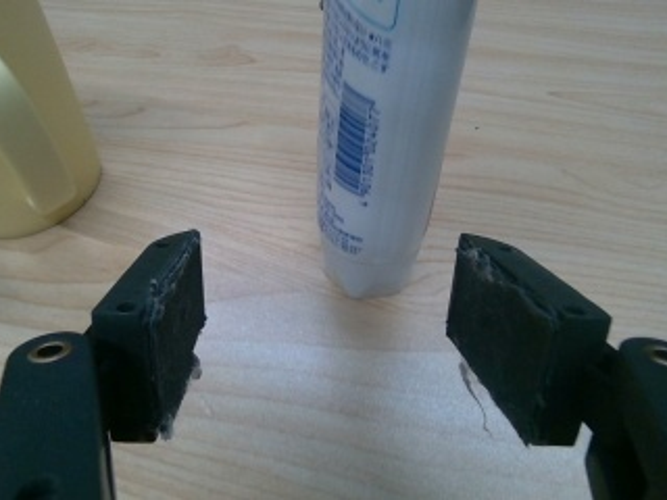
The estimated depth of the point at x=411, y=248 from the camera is 156 millimetres.
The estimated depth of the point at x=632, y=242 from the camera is 194 millimetres.
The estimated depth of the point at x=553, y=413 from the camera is 78 millimetres.
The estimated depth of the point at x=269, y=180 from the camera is 217 millimetres.
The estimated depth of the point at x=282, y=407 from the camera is 151 millimetres.
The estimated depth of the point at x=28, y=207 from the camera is 182 millimetres.
